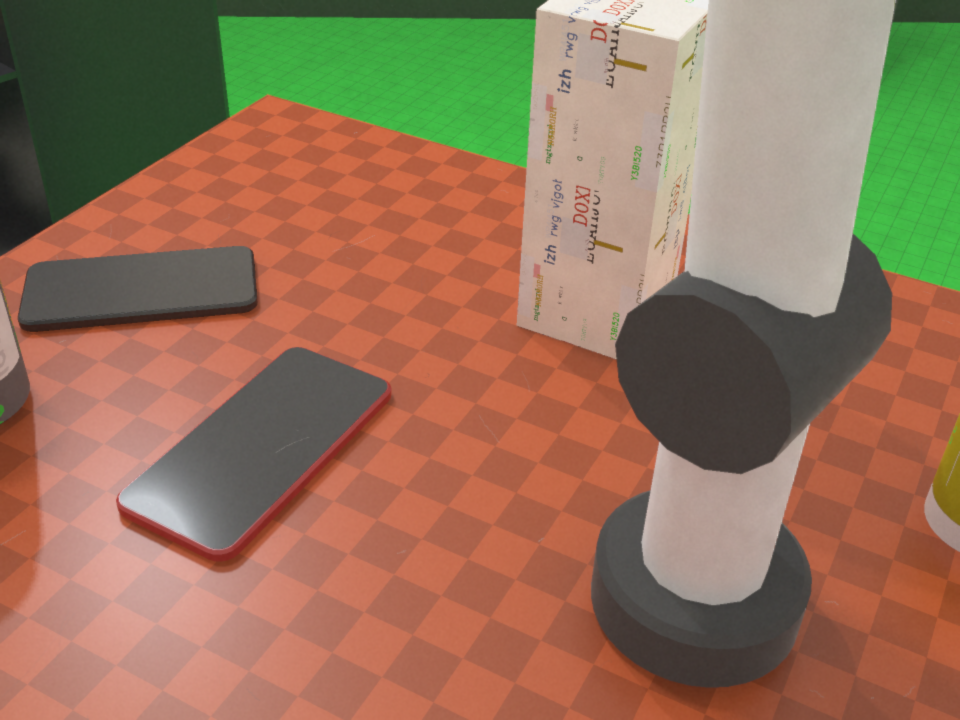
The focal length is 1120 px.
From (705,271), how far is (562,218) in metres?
0.246

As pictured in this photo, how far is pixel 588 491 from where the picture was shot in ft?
1.918

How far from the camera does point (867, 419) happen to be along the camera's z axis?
0.637 meters

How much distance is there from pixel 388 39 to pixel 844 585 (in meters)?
3.077

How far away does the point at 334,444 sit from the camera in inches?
23.44

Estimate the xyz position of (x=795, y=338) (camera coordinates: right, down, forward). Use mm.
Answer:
(109, -7, 384)

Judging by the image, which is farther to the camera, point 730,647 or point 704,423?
point 730,647

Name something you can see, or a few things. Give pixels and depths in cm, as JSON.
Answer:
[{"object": "phone", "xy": [138, 288], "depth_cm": 70.2}]

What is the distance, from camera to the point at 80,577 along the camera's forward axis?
529 millimetres

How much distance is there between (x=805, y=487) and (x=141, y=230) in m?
0.471

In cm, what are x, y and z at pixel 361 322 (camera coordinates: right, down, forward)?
(-7.4, -2.3, 69.5)

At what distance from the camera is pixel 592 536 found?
1.836ft

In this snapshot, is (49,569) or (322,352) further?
(322,352)

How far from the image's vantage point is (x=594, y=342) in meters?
0.673

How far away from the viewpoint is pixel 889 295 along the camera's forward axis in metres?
0.425

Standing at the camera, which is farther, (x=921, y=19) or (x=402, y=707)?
(x=921, y=19)

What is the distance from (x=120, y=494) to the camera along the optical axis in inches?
22.09

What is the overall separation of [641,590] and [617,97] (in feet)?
0.828
